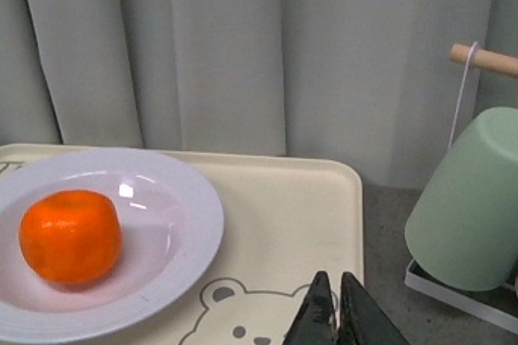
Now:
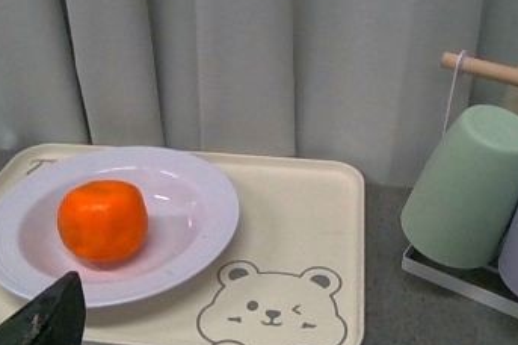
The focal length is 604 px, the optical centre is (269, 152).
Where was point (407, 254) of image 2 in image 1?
[410, 269]
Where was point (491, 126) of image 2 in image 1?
[511, 133]
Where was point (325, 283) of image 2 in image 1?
hidden
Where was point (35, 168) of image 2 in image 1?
[0, 172]
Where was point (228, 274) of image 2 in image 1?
[212, 294]
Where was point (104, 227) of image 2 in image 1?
[71, 247]
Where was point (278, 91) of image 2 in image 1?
[266, 85]
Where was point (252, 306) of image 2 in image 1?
[239, 333]
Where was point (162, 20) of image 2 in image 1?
[135, 7]
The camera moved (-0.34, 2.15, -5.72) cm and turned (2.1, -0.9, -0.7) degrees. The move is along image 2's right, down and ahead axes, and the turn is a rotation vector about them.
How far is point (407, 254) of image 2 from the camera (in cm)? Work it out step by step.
In image 1: (410, 269)
Lens distortion: small
Without the rotation = (410, 269) rotated by (-2.1, 0.9, 0.7) degrees = (420, 294)
Disparity in y = 294 - 254 = 40 px
Pixels from centre = 294 - 152 = 142 px
Depth = (focal length * move down - pixels from centre * move ahead) / disparity = (604 * 2.15 - 142 * (-5.72)) / 40 = (1298.6 - (-812.24)) / 40 = 2110.84 / 40 = 52.8 cm
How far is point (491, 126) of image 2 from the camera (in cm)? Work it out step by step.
In image 1: (511, 133)
Lens distortion: small
Without the rotation = (511, 133) rotated by (-2.1, 0.9, 0.7) degrees = (522, 158)
Disparity in y = 158 - 126 = 32 px
Pixels from centre = 158 - 152 = 6 px
Depth = (focal length * move down - pixels from centre * move ahead) / disparity = (604 * 2.15 - 6 * (-5.72)) / 32 = (1298.6 - (-34.32)) / 32 = 1332.92 / 32 = 41.7 cm
